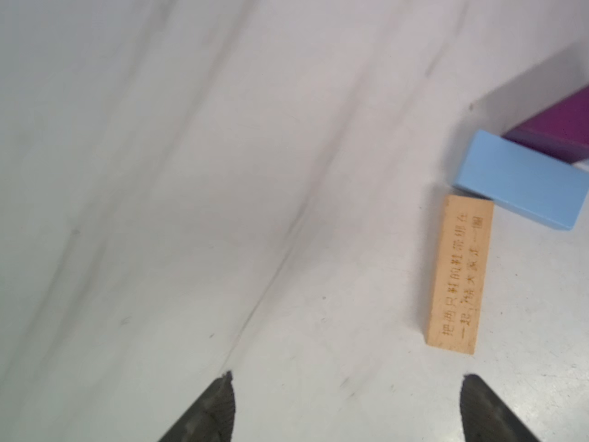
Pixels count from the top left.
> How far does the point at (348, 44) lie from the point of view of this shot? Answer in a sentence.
In camera coordinates, the point at (348, 44) has a depth of 167 mm.
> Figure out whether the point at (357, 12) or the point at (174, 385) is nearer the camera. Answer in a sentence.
Of the two, the point at (174, 385) and the point at (357, 12), the one nearest the camera is the point at (357, 12).
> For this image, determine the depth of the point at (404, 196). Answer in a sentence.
From where the picture was taken, the point at (404, 196) is about 161 mm away.
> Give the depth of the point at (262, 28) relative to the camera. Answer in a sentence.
The camera is separated from the point at (262, 28) by 179 mm.
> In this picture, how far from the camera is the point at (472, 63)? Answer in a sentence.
As far as I can tell, the point at (472, 63) is 151 mm from the camera.
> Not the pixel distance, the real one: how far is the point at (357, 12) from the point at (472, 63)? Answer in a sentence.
The straight-line distance between the point at (357, 12) and the point at (472, 63) is 69 mm.
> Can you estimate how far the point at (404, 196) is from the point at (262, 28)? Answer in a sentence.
A string stretched from the point at (262, 28) to the point at (404, 196) would measure 122 mm.
